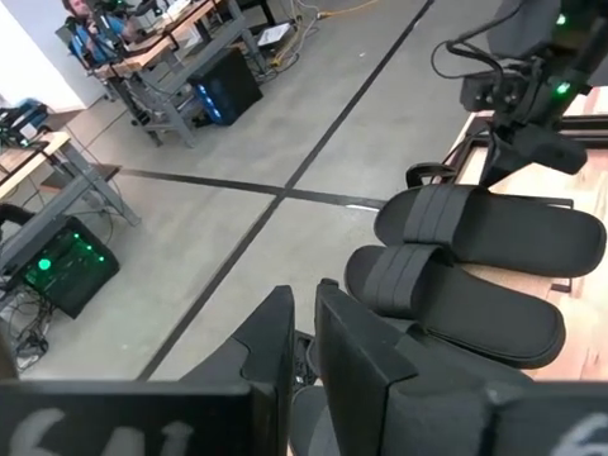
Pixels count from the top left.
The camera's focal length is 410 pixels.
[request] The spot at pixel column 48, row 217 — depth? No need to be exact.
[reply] 2.5m from the camera.
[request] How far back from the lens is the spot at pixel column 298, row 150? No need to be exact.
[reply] Roughly 2.9m from the viewpoint.
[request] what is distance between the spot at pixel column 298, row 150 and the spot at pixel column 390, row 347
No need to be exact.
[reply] They're about 2.9m apart.
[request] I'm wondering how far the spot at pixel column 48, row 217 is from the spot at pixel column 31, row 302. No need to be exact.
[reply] Roughly 0.6m in a straight line.
